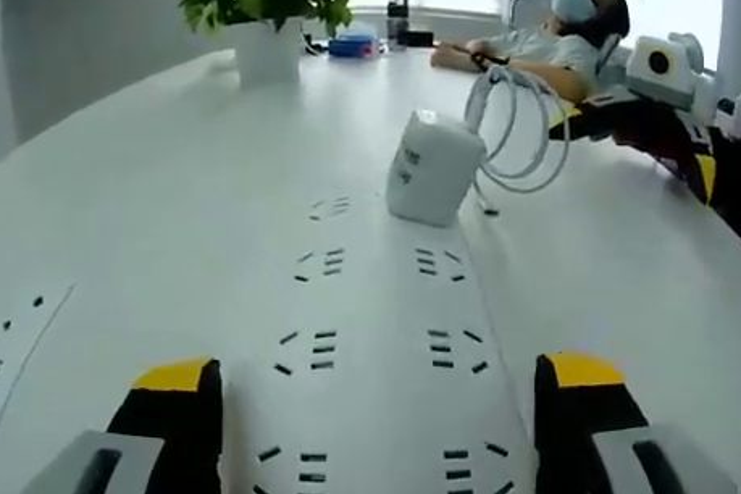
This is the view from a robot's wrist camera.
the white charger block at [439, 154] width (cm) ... 3.8
